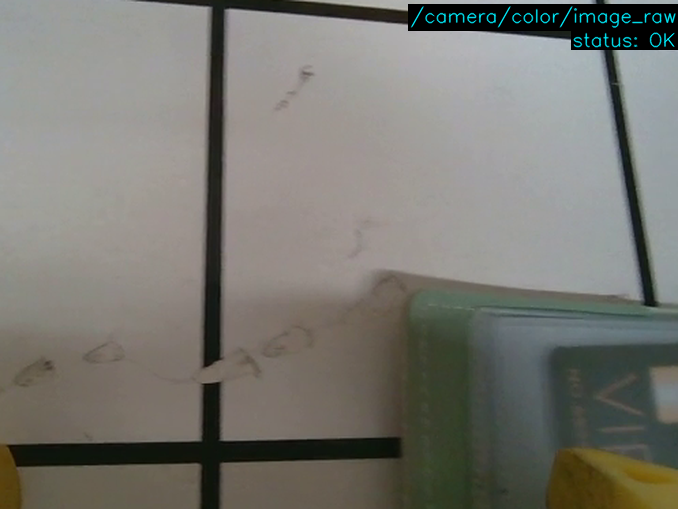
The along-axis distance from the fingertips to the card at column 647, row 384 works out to 22mm.
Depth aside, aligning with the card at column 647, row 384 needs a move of 76mm right and 3mm up.
